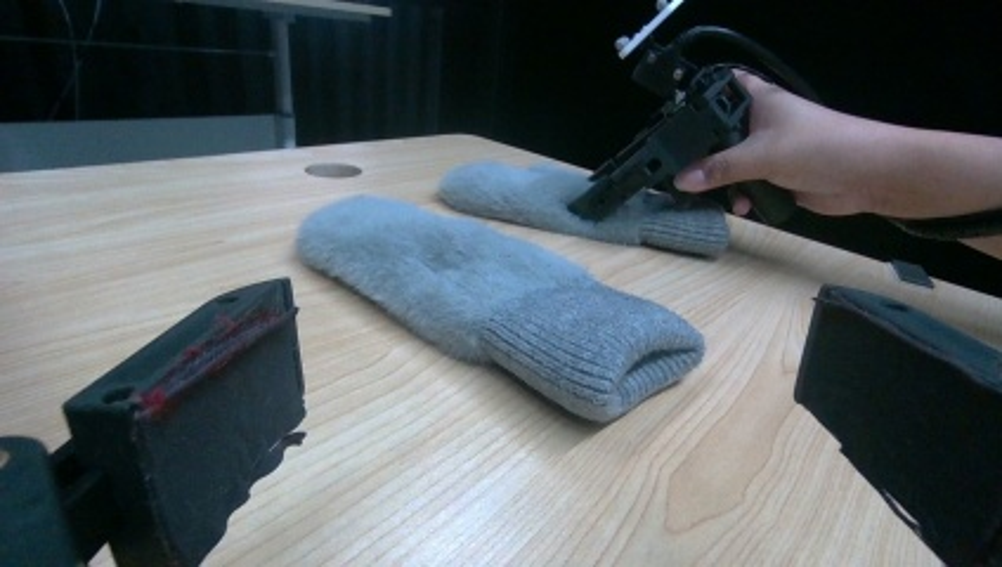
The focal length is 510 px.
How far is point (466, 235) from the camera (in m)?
0.28
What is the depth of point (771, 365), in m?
0.25
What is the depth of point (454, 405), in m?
0.20
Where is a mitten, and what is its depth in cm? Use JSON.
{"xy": [521, 187], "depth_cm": 38.4}
